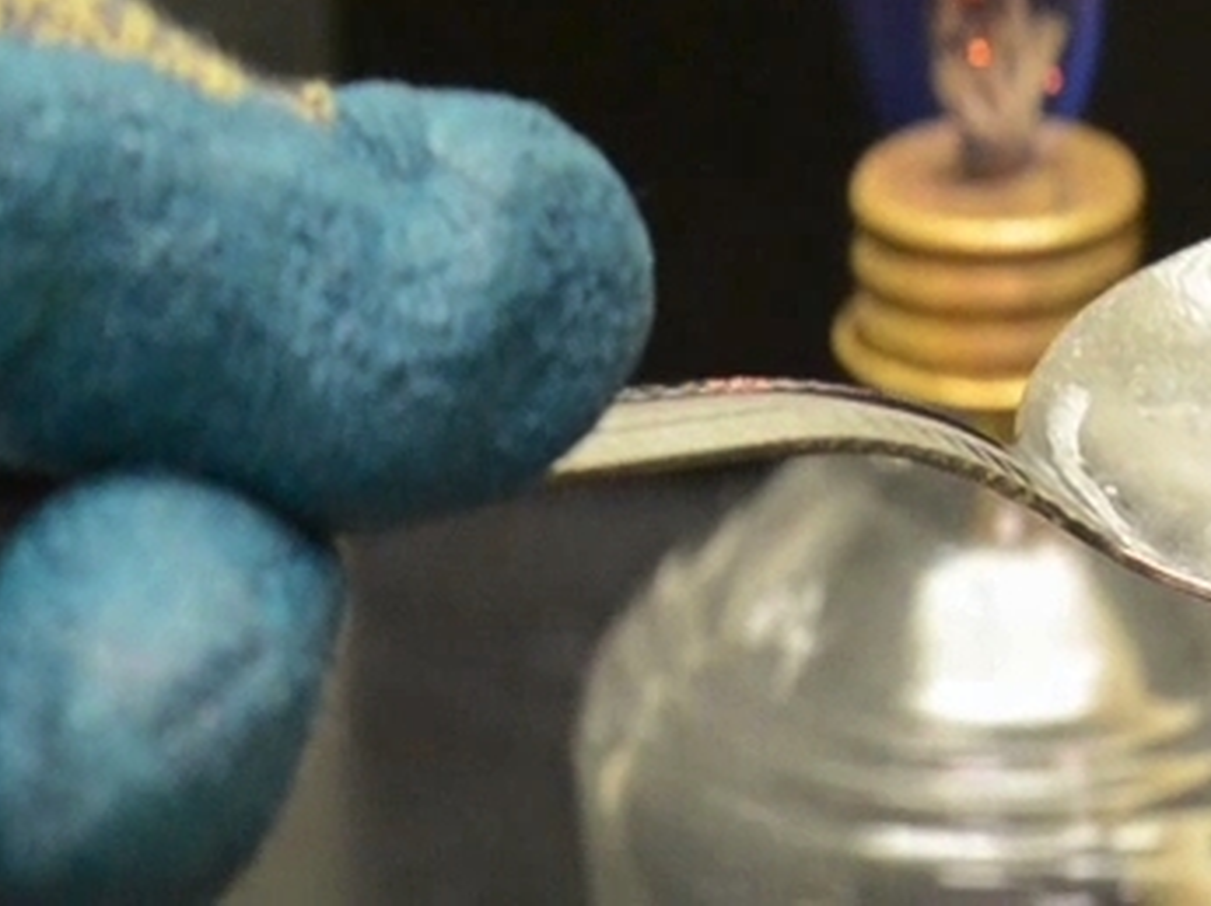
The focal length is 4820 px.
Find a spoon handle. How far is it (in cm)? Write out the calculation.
Location: (799, 428)
Opposite edges: (603, 421), (1100, 533)
Apparent size = √((1100 - 603)² + (533 - 421)²) = 509 px
True size ≈ 3.0 cm
Depth = focal length · true size / apparent size = 4820 · 3.0 / 509 = 28.4 cm
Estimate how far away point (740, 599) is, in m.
0.409
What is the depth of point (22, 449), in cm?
24.8
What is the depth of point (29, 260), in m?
0.242
